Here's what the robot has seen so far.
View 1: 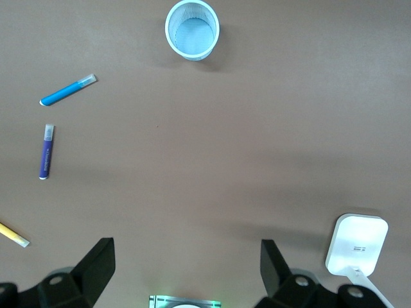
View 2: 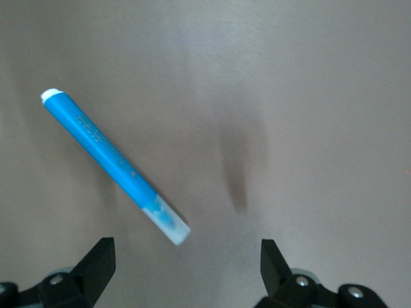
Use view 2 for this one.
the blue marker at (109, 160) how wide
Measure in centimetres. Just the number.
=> 1.5
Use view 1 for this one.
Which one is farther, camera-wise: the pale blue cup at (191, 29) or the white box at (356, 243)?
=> white box
